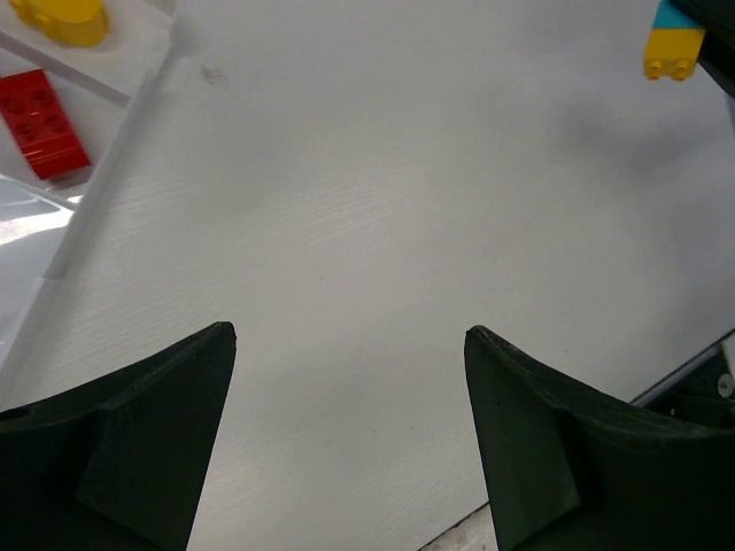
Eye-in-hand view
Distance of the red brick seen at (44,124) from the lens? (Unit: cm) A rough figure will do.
Roughly 26 centimeters.

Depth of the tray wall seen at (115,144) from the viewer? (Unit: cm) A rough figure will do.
29 centimeters, roughly.

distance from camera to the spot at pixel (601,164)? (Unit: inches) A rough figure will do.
19 inches, roughly.

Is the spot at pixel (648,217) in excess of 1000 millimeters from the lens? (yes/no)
No.

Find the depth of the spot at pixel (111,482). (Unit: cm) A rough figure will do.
About 8 centimeters.

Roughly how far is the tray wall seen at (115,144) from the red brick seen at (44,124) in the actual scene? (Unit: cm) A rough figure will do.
About 4 centimeters apart.

